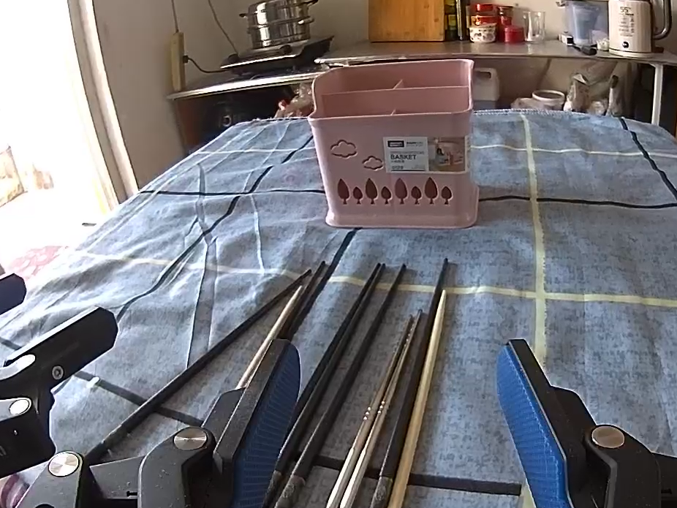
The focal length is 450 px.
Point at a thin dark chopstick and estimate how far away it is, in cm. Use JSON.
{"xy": [294, 484], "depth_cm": 20.4}
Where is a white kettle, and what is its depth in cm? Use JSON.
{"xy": [635, 28], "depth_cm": 109.4}
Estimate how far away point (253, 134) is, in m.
0.757
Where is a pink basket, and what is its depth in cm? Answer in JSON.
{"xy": [391, 128], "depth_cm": 38.0}
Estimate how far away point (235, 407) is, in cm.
8.6
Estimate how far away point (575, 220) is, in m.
0.398
